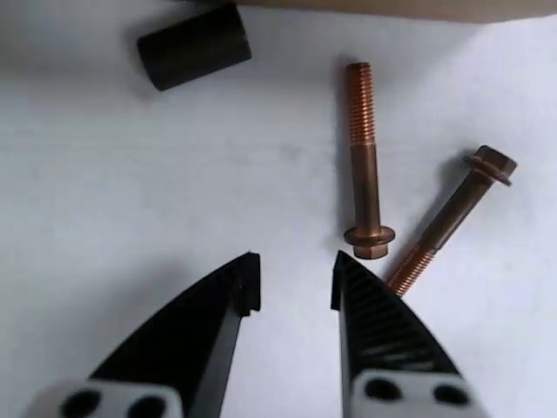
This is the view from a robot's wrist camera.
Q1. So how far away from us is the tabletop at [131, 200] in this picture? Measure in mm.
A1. 160mm

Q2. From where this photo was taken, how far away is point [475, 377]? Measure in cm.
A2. 20.2cm

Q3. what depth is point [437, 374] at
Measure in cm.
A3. 7.8cm

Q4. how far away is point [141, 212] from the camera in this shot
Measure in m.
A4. 0.162m

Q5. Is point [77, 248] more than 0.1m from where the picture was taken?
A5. yes

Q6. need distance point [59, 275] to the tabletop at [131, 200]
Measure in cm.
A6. 4.5cm

